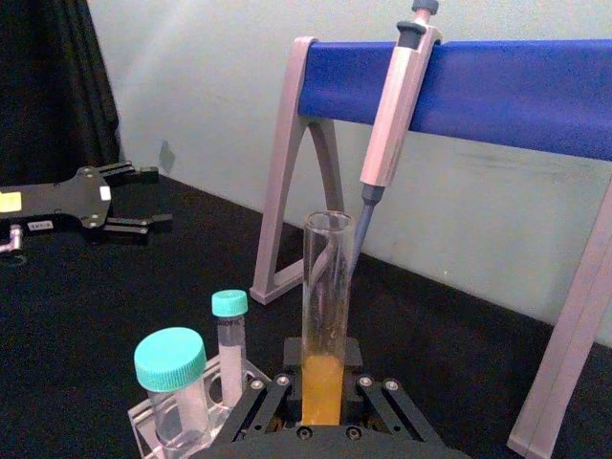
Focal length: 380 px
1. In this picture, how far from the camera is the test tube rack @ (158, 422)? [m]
0.195m
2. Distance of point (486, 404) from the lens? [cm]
30.3cm
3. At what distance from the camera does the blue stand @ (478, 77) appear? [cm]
26.0cm
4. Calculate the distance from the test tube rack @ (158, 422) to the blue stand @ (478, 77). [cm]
29.3cm
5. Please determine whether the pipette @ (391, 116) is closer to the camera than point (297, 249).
Yes
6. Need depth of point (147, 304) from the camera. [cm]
41.8cm
